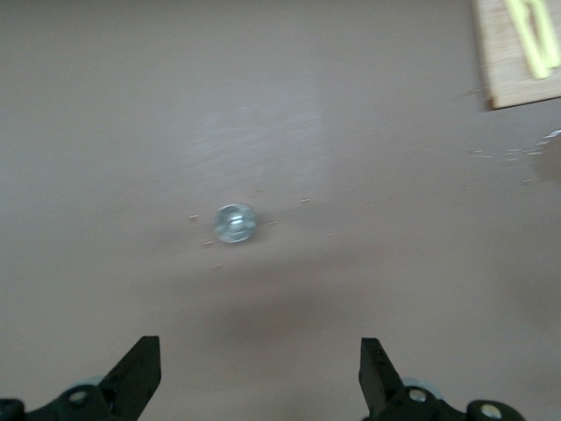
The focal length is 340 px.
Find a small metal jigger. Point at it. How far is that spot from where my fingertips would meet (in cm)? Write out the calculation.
Where the fingertips would meet: pixel (262, 342), depth ~ 16.4 cm
Small metal jigger: pixel (234, 223), depth ~ 54.7 cm
Ahead = object depth - fingertip depth = 54.7 - 16.4 = 38.3 cm
Right of the fingertips ~ -6.9 cm
Down from the fingertips ~ -4.8 cm
Straight-line distance = sqrt(ahead**2 + right**2 + down**2) = sqrt(38.3**2 + (-6.9)**2 + (-4.8)**2) = 39.2 cm
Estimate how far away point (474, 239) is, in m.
0.57
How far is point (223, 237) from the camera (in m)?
0.55
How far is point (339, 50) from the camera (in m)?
0.53
